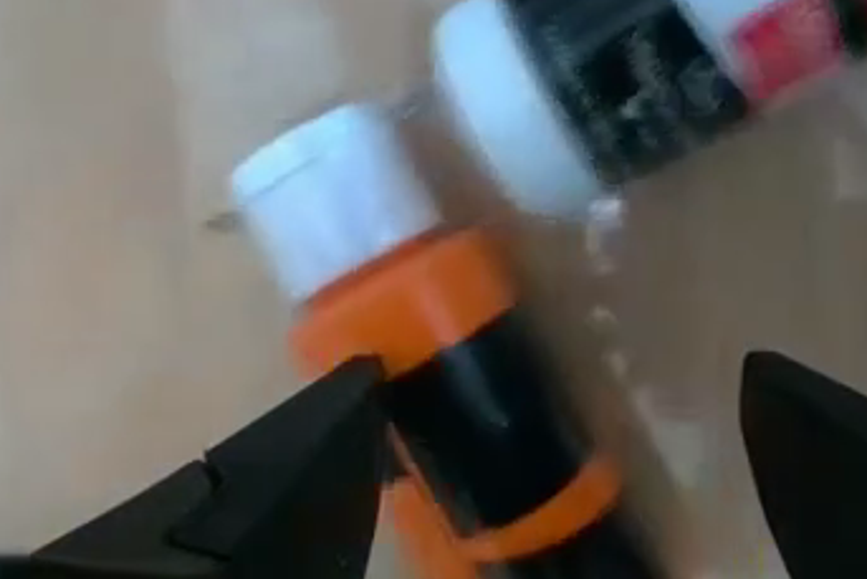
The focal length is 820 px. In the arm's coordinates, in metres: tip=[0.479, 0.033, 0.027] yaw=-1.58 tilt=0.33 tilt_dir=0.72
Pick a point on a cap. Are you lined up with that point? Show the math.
Cap: pixel (332, 195)
Spot straight below the gripper: (576, 344)
Gap right in the picture ≈ -0.032 m
Gap up in the picture ≈ 0.025 m
Picture right, in the arm's axes = (cos(yaw), sin(yaw)) = (cos(-1.58), sin(-1.58)) = (-0.009, -1.000)
Picture up, in the arm's axes = (-sin(yaw), cos(yaw)) = (1.000, -0.009)
Move = gap right × picture right + gap up × picture up = -0.032 × (-0.009, -1.000) + 0.025 × (1.000, -0.009) = (0.025, 0.032) m
Goal = tip + move = (0.479, 0.033) + (0.025, 0.032) = (0.504, 0.065) m
Length of the move = √(0.025² + 0.032²) = 0.041 m
Lined up (within 0.02 m)? 0.041 ≥ 0.02, so no
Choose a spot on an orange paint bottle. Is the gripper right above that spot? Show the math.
Orange paint bottle: pixel (529, 557)
Spot straight below the gripper: (576, 344)
Gap right in the picture ≈ -0.004 m
Gap up in the picture ≈ -0.026 m
Picture right, in the arm's axes = (cos(yaw), sin(yaw)) = (cos(-1.58), sin(-1.58)) = (-0.009, -1.000)
Picture up, in the arm's axes = (-sin(yaw), cos(yaw)) = (1.000, -0.009)
Move = gap right × picture right + gap up × picture up = -0.004 × (-0.009, -1.000) + (-0.026) × (1.000, -0.009) = (-0.026, 0.004) m
Goal = tip + move = (0.479, 0.033) + (-0.026, 0.004) = (0.453, 0.037) m
Length of the move = √((-0.026)² + 0.004²) = 0.026 m
Lined up (within 0.02 m)? 0.026 ≥ 0.02, so no
